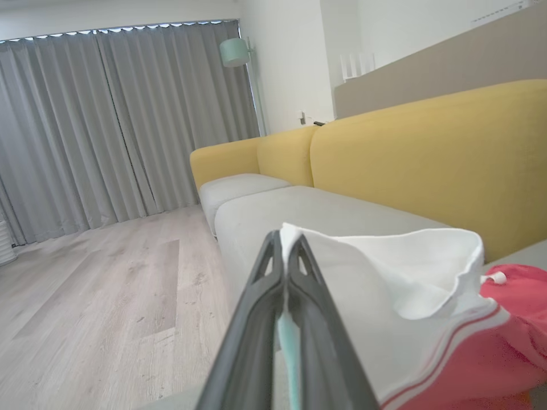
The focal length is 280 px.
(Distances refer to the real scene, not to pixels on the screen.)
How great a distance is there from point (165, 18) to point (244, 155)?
5.830ft

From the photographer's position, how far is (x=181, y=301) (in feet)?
4.10

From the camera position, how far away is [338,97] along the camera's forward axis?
1.76 meters

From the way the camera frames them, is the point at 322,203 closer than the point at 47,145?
Yes

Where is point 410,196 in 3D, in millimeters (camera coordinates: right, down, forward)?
(455, -29, 908)

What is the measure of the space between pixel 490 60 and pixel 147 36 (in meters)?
3.30

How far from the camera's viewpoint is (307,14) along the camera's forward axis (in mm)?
1843

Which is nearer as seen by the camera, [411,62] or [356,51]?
[411,62]

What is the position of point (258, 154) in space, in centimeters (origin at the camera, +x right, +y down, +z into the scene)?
(-13.2, -47.1, 264.1)

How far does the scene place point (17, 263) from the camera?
2.33 metres

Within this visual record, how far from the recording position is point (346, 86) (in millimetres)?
1665

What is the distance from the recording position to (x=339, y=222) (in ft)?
2.66

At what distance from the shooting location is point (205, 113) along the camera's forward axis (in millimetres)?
3370

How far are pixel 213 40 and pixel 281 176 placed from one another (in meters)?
2.19

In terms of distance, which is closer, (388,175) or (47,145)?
(388,175)

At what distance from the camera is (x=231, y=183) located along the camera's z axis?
2.13 metres

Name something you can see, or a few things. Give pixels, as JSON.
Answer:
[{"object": "garment", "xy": [402, 268]}]

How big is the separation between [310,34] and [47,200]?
3087 millimetres
